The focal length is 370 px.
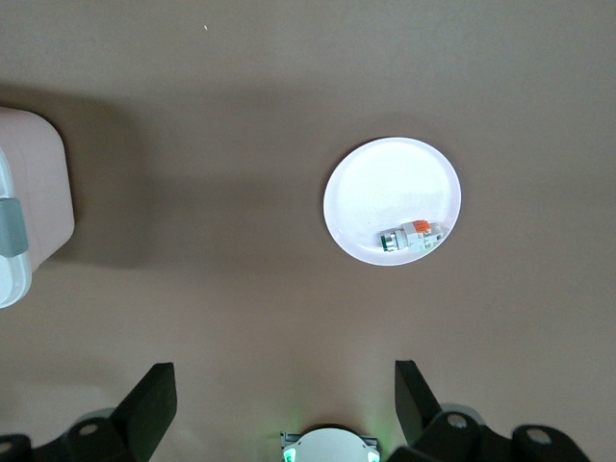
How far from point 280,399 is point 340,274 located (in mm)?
292

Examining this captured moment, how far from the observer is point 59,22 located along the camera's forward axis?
0.447 m

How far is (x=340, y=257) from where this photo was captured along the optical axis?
562mm

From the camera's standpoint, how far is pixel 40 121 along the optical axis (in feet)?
1.543

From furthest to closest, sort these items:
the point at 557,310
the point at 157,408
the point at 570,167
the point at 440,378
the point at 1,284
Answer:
the point at 440,378 → the point at 557,310 → the point at 570,167 → the point at 1,284 → the point at 157,408

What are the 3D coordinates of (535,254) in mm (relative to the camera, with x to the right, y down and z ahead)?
(332, 33, 545)

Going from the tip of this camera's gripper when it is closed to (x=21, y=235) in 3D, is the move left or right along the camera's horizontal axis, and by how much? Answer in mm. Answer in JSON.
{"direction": "left", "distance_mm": 303}

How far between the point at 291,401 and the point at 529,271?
468 mm

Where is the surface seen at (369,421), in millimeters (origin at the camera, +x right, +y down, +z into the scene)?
(112, 358, 703)

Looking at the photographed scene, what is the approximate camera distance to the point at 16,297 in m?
0.435

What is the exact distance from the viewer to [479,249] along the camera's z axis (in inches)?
21.51

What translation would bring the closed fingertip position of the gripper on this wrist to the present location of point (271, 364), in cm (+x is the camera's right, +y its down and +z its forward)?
(-5.7, 17.3, 49.2)

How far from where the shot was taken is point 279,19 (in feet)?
1.432

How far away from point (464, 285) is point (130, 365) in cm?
59.6

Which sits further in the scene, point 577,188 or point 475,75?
point 577,188

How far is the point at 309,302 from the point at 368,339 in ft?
0.397

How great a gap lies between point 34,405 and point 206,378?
36.6cm

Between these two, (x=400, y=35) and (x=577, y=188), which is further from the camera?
(x=577, y=188)

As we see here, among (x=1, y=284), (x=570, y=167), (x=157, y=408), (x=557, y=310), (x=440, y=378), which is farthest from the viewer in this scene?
(x=440, y=378)

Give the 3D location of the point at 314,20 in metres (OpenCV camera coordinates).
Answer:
(0.005, -0.249, 0.435)

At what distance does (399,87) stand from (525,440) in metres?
0.439

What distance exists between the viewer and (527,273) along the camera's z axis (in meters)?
0.559

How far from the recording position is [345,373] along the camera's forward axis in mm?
657

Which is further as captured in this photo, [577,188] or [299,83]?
[577,188]

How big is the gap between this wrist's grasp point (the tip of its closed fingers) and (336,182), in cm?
36.9

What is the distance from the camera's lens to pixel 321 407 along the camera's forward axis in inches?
27.34

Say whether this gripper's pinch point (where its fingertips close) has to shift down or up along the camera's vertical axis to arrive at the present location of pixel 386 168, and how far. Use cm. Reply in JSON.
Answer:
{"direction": "up", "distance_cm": 14.5}
